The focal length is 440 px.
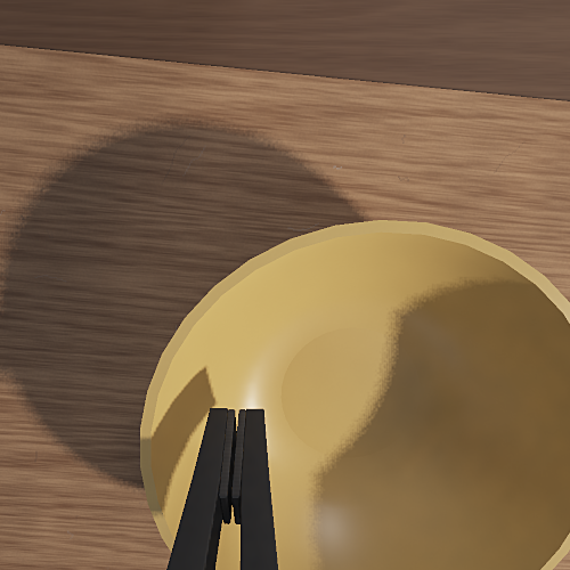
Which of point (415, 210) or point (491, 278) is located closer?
point (491, 278)

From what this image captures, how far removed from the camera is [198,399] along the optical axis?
0.140 meters

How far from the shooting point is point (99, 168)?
0.150m

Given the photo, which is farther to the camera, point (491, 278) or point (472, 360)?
point (472, 360)

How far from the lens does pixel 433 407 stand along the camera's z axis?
16.3 centimetres

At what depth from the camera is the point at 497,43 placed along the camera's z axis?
0.147m

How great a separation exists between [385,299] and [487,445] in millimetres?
63

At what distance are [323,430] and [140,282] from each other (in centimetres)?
8.7

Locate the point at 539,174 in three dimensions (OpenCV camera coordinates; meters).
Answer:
(0.088, -0.038, 0.154)

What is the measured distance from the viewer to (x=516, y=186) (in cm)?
15.4

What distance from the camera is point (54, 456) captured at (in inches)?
6.61

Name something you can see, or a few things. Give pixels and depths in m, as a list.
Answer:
- bowl (389, 420): 0.164 m

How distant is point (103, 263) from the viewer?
0.510 feet

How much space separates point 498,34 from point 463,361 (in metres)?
0.109

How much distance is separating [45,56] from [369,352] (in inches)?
5.80

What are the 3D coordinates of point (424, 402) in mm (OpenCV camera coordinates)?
(52, 44, 163)

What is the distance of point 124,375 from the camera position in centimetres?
16.3
